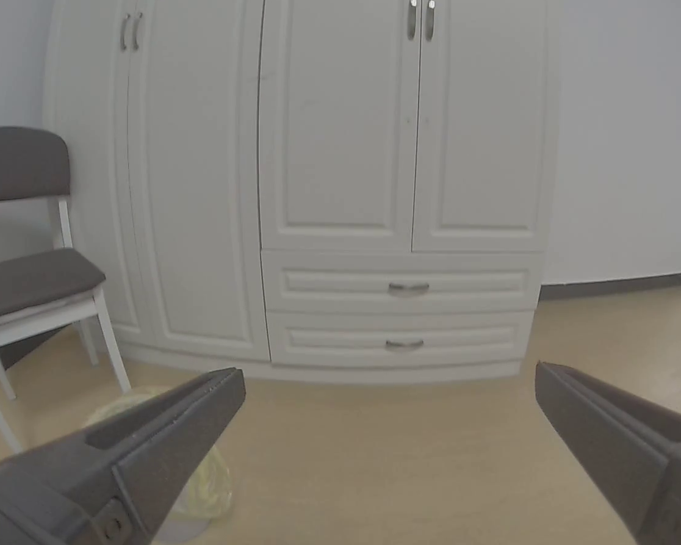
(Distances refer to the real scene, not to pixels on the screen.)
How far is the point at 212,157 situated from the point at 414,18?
62.0 centimetres

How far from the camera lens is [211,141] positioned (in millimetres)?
745

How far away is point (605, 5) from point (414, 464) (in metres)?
2.02

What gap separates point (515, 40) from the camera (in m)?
0.58

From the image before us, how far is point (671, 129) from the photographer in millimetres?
1012

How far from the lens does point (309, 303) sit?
0.89 meters

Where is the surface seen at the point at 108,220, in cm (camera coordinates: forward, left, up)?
(85.0, 70.7, 12.8)

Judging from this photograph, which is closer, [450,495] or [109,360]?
[450,495]

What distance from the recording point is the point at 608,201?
119.8cm

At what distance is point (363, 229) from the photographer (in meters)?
0.80

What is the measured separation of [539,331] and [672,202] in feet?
3.85

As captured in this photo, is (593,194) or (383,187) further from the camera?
(593,194)

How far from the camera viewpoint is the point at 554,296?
1404 mm

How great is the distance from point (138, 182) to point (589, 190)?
180.2 centimetres

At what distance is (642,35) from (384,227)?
5.695ft

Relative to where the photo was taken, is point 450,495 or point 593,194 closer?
point 450,495

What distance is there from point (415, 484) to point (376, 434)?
0.17 meters

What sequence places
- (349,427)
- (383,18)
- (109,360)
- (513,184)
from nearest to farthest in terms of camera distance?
1. (383,18)
2. (513,184)
3. (349,427)
4. (109,360)

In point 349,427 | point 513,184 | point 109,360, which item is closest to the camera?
point 513,184

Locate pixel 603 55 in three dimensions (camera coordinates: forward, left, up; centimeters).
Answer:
(93.8, -122.1, 97.6)

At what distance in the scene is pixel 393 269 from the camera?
32.73 inches

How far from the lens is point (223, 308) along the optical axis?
3.020 ft

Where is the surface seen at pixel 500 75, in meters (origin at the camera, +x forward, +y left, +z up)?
(0.623, -0.393, 0.482)
